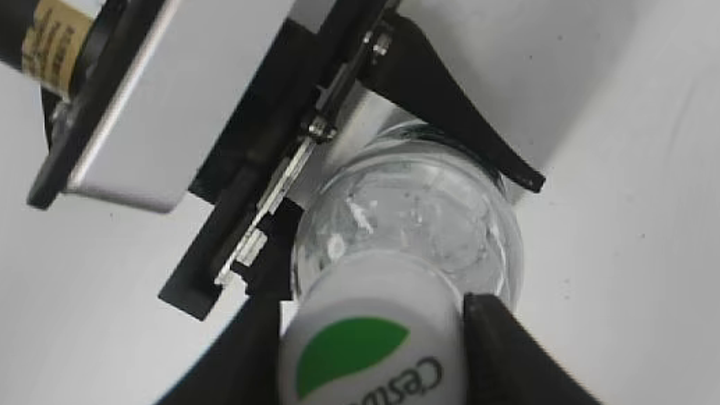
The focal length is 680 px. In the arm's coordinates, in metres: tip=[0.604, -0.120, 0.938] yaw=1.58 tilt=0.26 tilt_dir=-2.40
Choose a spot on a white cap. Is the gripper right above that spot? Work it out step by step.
White cap: pixel (371, 377)
Going straight down, the gripper lands at: (374, 351)
Error right in the picture ≈ 0.002 m
Error up in the picture ≈ 0.003 m
Picture right, in the arm's axes = (cos(yaw), sin(yaw)) = (cos(1.58), sin(1.58)) = (-0.009, 1.000)
Picture up, in the arm's axes = (-sin(yaw), cos(yaw)) = (-1.000, -0.009)
Move = error right × picture right + error up × picture up = 0.002 × (-0.009, 1.000) + 0.003 × (-1.000, -0.009) = (-0.003, 0.002) m
Goal = tip + move = (0.604, -0.120) + (-0.003, 0.002) = (0.601, -0.118) m
Distance to move = √((-0.003)² + 0.002²) = 0.004 m
Lined up (within 0.02 m)? 0.004 < 0.02, so yes
